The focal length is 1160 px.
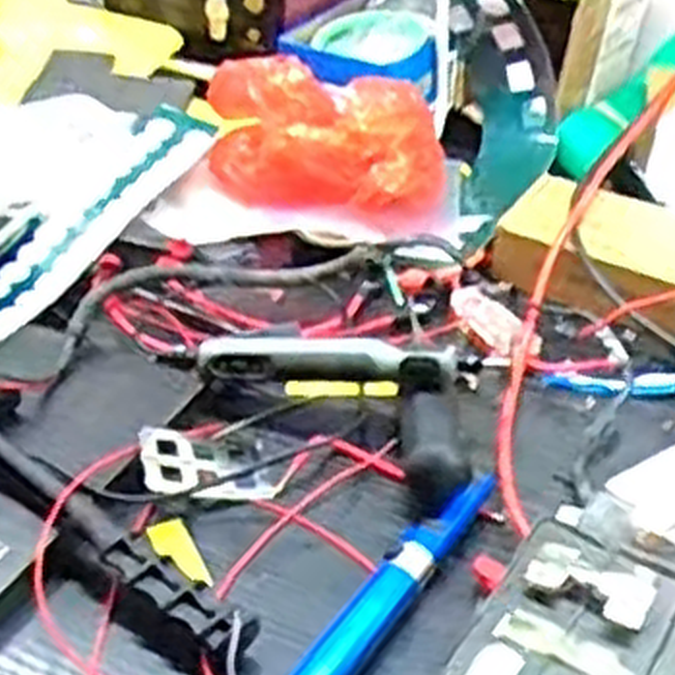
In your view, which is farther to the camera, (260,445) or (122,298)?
(122,298)

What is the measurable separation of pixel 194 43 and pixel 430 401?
0.463 meters

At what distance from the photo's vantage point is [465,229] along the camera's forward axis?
0.780 m

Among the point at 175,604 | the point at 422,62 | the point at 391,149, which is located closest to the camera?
the point at 175,604

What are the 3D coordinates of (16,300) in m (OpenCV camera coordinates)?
(-0.183, -0.021, 0.668)

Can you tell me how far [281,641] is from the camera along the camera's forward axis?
1.647ft

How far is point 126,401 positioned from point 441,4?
396 millimetres

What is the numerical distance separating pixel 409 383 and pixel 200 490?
0.391 feet

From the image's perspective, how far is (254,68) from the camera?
0.774 m

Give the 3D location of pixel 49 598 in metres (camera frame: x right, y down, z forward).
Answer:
(-0.126, 0.114, 0.509)

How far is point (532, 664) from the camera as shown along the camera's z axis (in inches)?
14.14

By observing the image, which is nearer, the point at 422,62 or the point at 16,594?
the point at 16,594

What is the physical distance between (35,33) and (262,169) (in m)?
0.278

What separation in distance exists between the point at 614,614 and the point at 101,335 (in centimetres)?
37.3

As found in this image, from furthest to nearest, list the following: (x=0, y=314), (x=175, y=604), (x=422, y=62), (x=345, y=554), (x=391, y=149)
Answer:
1. (x=422, y=62)
2. (x=391, y=149)
3. (x=0, y=314)
4. (x=345, y=554)
5. (x=175, y=604)

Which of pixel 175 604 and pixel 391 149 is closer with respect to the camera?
pixel 175 604

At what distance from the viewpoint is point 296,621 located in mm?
520

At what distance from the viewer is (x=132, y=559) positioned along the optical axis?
0.504 m

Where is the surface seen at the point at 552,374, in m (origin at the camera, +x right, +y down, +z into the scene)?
(0.122, 0.021, 0.655)

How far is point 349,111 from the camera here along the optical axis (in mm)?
754

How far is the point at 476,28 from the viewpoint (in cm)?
87.0

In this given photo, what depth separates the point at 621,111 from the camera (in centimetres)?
84.2

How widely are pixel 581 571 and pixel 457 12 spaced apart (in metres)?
0.562
